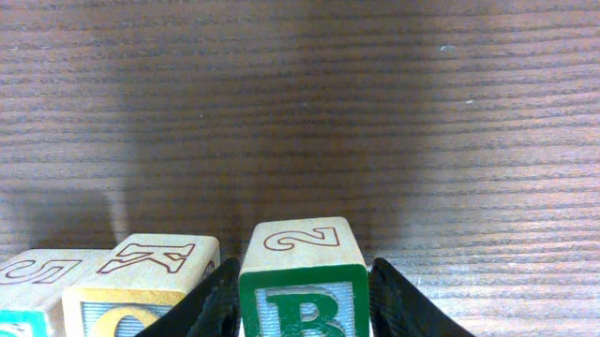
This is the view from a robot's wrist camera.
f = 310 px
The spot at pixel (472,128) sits 93 millimeters from the camera.
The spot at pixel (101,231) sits 99 millimeters from the camera.
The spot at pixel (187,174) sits 95 millimeters from the camera.
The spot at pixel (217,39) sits 87 millimeters from the camera.
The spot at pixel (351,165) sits 95 millimeters from the camera.
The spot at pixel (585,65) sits 90 millimeters from the camera.
